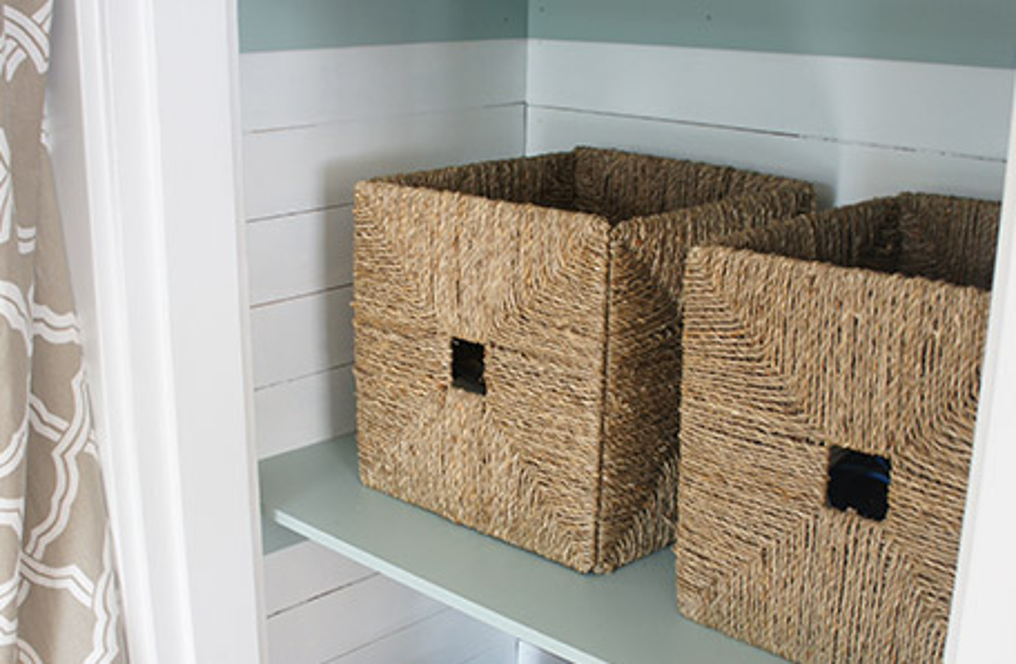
How far are the woven seagrass basket @ (538, 342) and the spot at pixel (192, 495) from each other? (Unit: meters) Return JSON.

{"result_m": 0.37}

Looking at this photo, what's the depth of the woven seagrass basket @ (538, 342)? (Unit: meters) Return JSON.

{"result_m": 1.77}

So how far away from us is the spot at pixel (192, 495) in this picture? (Unit: meters) Return JSON.

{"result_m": 1.79}

